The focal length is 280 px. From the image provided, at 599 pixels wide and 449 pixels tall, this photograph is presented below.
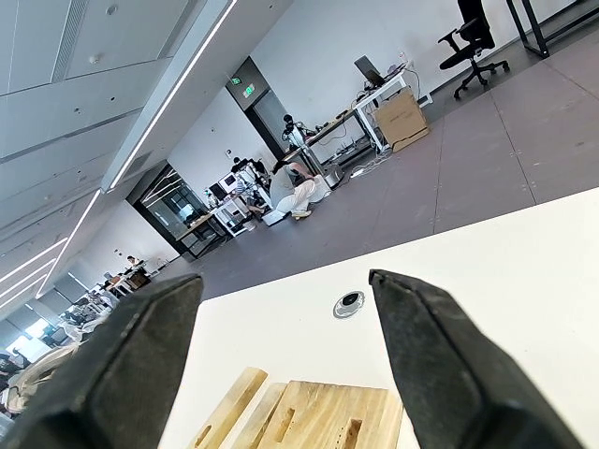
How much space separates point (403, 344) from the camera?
7.8cm

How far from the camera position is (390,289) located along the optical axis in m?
0.084

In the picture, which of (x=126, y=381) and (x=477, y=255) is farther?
(x=477, y=255)

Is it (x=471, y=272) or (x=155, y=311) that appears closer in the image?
(x=155, y=311)

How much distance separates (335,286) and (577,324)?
0.309 m

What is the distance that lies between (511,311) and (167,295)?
30.1cm

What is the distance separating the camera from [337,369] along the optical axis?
338 mm

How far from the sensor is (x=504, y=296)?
276 mm

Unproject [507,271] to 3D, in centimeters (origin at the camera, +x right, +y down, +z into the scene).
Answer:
(22.1, 2.3, 29.5)

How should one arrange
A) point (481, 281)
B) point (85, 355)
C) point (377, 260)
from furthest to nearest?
point (377, 260)
point (481, 281)
point (85, 355)

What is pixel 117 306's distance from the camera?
69 millimetres

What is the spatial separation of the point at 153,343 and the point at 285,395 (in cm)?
25.9

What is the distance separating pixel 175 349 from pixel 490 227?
0.398 meters

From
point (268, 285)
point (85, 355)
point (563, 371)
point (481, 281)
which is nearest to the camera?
point (85, 355)

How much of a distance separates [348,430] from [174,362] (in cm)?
19.2

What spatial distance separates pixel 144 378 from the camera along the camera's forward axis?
64 mm

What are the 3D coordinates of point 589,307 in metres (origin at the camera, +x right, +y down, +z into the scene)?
(0.233, 0.045, 0.221)

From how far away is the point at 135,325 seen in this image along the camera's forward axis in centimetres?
6.3

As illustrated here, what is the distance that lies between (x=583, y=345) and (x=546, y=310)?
1.59 inches

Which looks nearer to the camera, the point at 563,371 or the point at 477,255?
the point at 563,371

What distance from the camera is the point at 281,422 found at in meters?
0.261

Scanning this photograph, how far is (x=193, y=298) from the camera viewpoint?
0.091m

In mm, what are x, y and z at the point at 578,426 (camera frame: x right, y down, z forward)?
(183, 113, 176)
